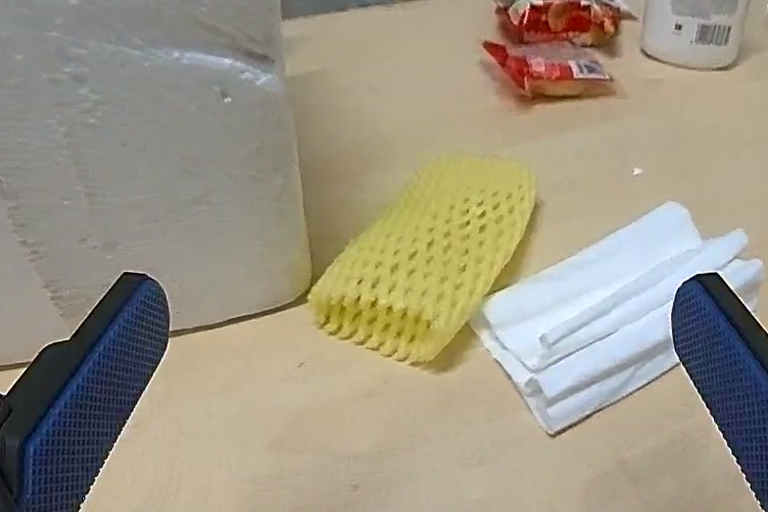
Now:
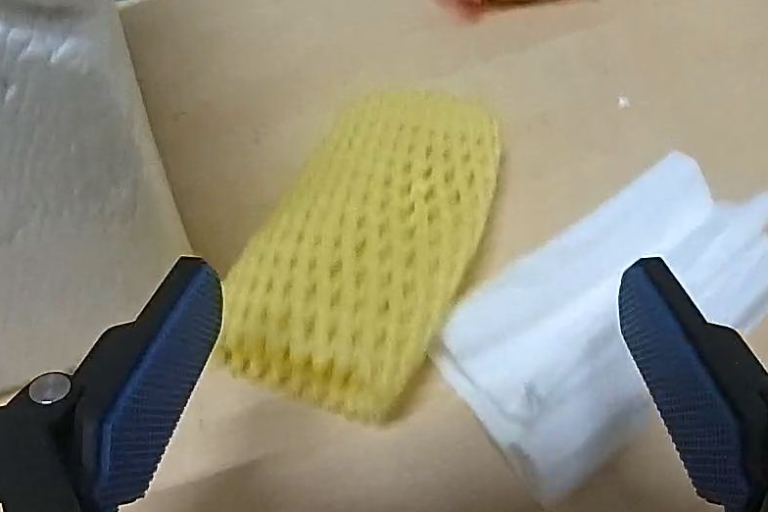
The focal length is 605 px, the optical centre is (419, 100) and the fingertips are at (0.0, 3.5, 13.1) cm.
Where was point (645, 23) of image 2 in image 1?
[665, 114]
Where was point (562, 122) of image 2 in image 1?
[587, 184]
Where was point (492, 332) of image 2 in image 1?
[520, 313]
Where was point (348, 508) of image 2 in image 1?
[402, 427]
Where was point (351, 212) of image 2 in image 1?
[423, 224]
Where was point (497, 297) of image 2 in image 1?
[525, 290]
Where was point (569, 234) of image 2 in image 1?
[583, 254]
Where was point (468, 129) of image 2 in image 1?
[513, 177]
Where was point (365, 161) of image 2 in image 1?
[436, 194]
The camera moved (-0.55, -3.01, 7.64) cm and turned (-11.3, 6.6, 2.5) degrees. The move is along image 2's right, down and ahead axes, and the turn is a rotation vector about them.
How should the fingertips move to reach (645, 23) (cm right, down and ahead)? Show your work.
Same point in image 1: (665, 114)
Lens distortion: too large to triangulate
Depth by eye ≈ 29.9 cm
Right of the camera ≈ 11.8 cm
Down from the camera ≈ -4.1 cm
Offset = (right, down, depth) − fingertips = (11.8, -4.1, 29.9) − (0.0, 3.5, 13.1) = (11.8, -7.6, 16.8) cm
Between the fingers? no
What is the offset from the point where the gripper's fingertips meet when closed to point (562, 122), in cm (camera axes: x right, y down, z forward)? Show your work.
Same point in image 1: (587, 184)
Lens distortion: small
Corrected for the turn = (587, 184) rotated by (11.3, -6.6, -2.5) degrees = (514, 58)
Parallax in y = 58 − 122 = -64 px
Pixels from centre = 58 − 100 = -42 px
Depth = (focal length × move down − pixels from centre × move ahead) ÷ parallax = (605 × (-3.01) − (-42) × 7.64) ÷ (-64) = (-1821.05 − (-320.88)) ÷ (-64) = -1500.17 ÷ (-64) = 23.4 cm
Right of the camera ≈ 5.7 cm
Down from the camera ≈ 0.8 cm
Offset = (right, down, depth) − fingertips = (5.7, 0.8, 23.4) − (0.0, 3.5, 13.1) = (5.7, -2.7, 10.3) cm
Between the fingers? no
